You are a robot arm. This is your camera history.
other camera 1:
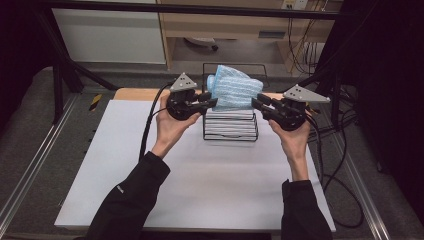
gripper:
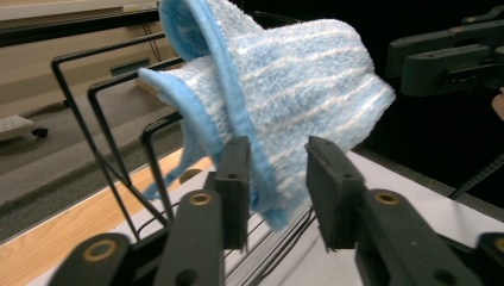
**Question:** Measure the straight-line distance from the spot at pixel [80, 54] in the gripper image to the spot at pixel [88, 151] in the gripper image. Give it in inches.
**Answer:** 55.9

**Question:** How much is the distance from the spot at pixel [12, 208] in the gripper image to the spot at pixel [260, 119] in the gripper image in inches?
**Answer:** 55.4

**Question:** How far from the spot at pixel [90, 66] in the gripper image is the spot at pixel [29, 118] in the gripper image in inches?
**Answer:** 29.3

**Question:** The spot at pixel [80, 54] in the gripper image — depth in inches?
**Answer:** 6.3

